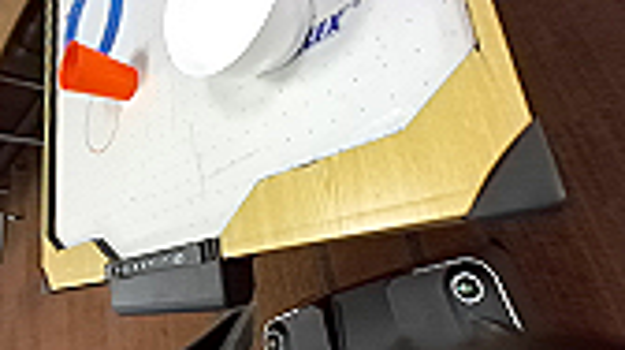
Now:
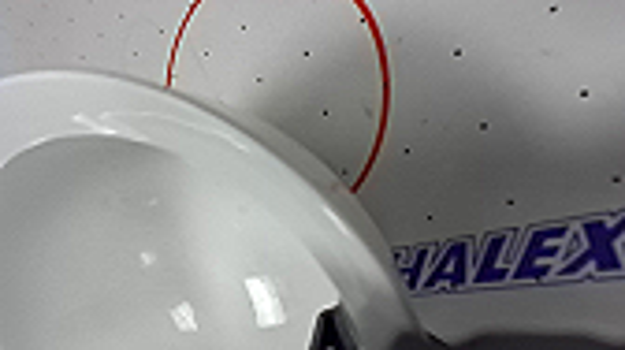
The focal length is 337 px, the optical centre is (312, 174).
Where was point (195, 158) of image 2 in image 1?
out of view
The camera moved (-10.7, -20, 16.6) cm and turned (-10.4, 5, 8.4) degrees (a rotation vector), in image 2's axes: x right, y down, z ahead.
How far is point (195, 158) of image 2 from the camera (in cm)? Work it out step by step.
In image 1: out of view, so can't triangulate
Depth ~ 7.5 cm
